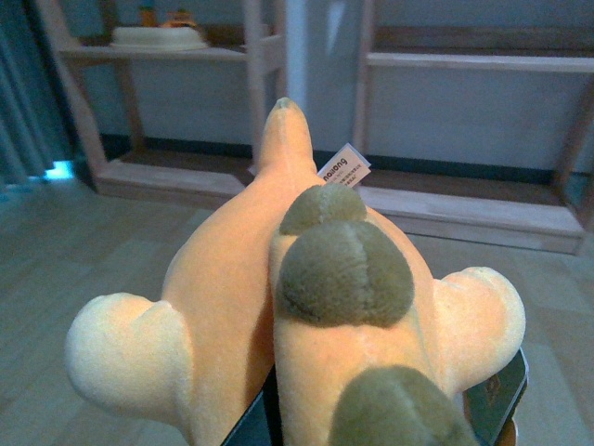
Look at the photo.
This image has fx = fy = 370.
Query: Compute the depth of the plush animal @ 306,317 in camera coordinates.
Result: 65 millimetres
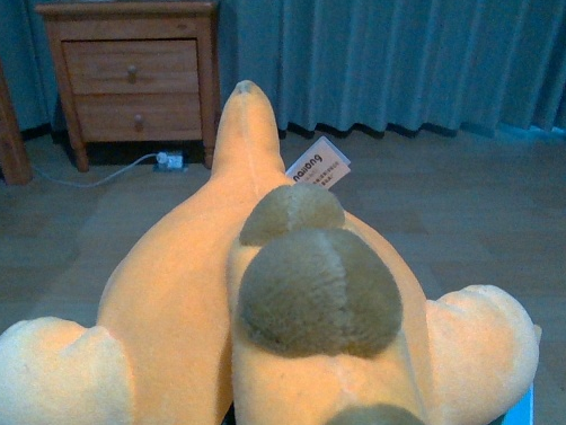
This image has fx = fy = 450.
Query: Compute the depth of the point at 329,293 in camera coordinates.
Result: 65 millimetres
